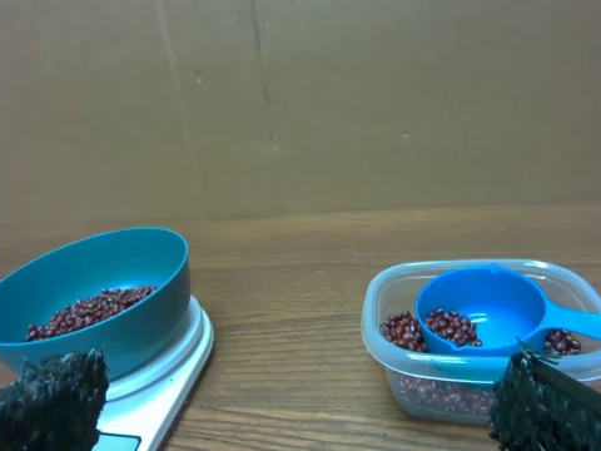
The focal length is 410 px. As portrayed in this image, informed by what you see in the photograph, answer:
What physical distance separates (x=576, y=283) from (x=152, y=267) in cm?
37.1

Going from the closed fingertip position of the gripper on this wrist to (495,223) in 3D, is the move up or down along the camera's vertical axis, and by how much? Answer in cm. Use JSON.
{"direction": "up", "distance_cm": 3.7}

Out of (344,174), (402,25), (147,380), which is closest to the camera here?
(147,380)

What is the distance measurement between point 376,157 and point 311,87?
0.138 meters

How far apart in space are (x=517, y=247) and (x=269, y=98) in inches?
15.27

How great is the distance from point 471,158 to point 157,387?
0.491 m

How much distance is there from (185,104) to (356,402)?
49.7 cm

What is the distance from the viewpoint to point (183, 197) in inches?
27.05

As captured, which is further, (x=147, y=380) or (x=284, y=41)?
(x=284, y=41)

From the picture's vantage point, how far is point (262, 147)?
626 mm

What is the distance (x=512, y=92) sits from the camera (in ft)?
1.739

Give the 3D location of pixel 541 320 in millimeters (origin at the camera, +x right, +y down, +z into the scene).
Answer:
(158, 62, 262)

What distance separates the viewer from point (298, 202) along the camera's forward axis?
65.1 cm

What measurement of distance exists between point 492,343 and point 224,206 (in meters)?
0.482

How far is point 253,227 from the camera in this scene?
63.3 centimetres

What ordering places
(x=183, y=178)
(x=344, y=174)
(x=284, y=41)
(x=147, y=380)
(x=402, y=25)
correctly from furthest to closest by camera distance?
(x=183, y=178)
(x=344, y=174)
(x=284, y=41)
(x=402, y=25)
(x=147, y=380)

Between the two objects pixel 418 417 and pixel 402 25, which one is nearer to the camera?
pixel 418 417

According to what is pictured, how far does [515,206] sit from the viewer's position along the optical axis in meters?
0.576

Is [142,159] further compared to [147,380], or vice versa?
[142,159]

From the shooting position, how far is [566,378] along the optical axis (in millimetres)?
77

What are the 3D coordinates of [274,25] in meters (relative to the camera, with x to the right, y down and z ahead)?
(-0.035, -0.274, 0.555)

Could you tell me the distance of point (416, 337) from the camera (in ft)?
1.000

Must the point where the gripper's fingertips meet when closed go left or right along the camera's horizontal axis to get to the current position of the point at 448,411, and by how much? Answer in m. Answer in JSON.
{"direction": "right", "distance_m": 0.099}

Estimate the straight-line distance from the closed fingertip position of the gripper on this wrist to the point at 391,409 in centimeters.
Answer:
24.0

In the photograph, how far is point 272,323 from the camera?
0.412 meters

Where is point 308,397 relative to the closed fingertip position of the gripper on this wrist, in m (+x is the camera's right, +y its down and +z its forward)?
(0.005, 0.102, 0.227)

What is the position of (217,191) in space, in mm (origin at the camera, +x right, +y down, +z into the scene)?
(-136, -57, 670)
